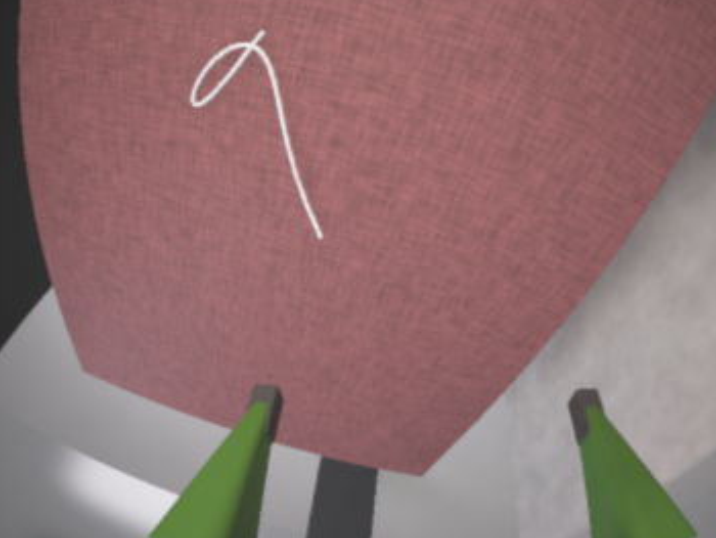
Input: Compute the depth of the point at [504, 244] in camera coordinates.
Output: 13.2 in.
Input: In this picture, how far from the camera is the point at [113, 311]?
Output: 18.4 in.
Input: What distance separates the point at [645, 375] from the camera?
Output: 17.5 in.
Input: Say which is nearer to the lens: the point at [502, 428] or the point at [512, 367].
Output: The point at [512, 367].
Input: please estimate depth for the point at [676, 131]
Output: 9.6 in.
